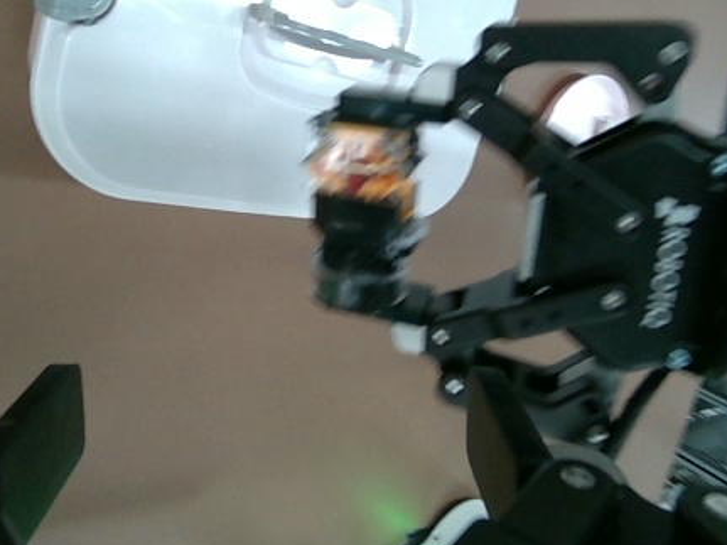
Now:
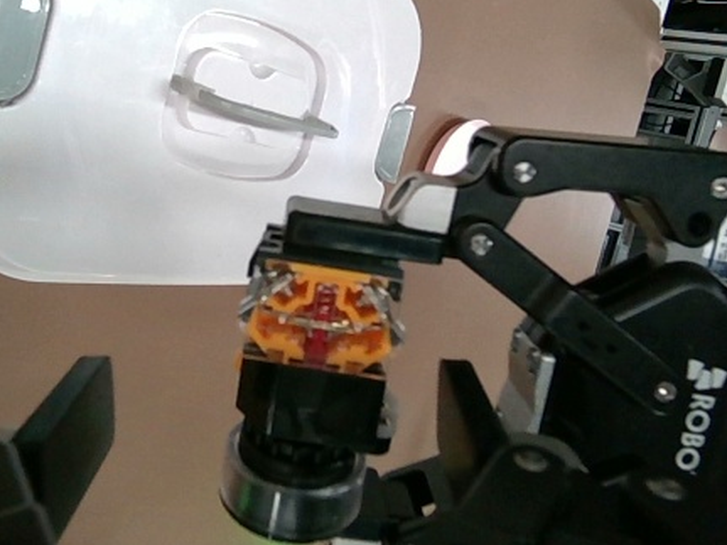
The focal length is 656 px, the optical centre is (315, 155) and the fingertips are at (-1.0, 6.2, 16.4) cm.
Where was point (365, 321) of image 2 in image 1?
[385, 163]
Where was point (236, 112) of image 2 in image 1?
[316, 38]
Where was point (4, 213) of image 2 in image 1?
[92, 130]
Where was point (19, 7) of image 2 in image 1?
out of view
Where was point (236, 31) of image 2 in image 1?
out of view
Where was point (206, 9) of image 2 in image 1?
out of view
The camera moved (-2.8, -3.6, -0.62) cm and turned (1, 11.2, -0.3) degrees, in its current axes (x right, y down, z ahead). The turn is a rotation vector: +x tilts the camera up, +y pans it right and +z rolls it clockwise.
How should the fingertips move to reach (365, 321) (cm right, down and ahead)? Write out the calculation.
Same point in image 1: (385, 163)
Lens distortion: small
With the camera's turn undone = (385, 163) rotated by (-1, -11.2, 0.3) degrees = (256, 174)
Disparity in y = 174 - 321 = -147 px
Pixels from centre = 174 - 155 = 19 px
Depth = (focal length × move down - pixels from centre × move ahead) / disparity = (656 × (-3.6) - 19 × (-0.62)) / (-147) = (-2361.6 - (-11.78)) / (-147) = -2349.82 / (-147) = 16.0 cm
Right of the camera = (x - centre x) × depth / focal length = (365 - 315) × 16.0 / 656 = 1.2 cm
Down from the camera = (y - centre y) × depth / focal length = (321 - 155) × 16.0 / 656 = 4.0 cm
From the fingertips = (right, down, depth) - fingertips = (1.2, 4.0, 16.0) - (-1.0, 6.2, 16.4) = (2.2, -2.2, -0.4) cm
If I closed now, would that point be between the fingertips? no
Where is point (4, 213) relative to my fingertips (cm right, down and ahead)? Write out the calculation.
Same point in image 1: (92, 130)
Lens distortion: small
With the camera's turn undone = (92, 130) rotated by (-1, -11.2, 0.3) degrees = (-63, 138)
Disparity in y = 138 - 213 = -75 px
Pixels from centre = 138 - 155 = -17 px
Depth = (focal length × move down - pixels from centre × move ahead) / disparity = (656 × (-3.6) - (-17) × (-0.62)) / (-75) = (-2361.6 - 10.54) / (-75) = -2372.14 / (-75) = 31.6 cm
Right of the camera = (x - centre x) × depth / focal length = (4 - 315) × 31.6 / 656 = -15.0 cm
Down from the camera = (y - centre y) × depth / focal length = (213 - 155) × 31.6 / 656 = 2.8 cm
From the fingertips = (right, down, depth) - fingertips = (-15.0, 2.8, 31.6) - (-1.0, 6.2, 16.4) = (-14.0, -3.4, 15.2) cm
If I closed now, would that point be between the fingertips? no
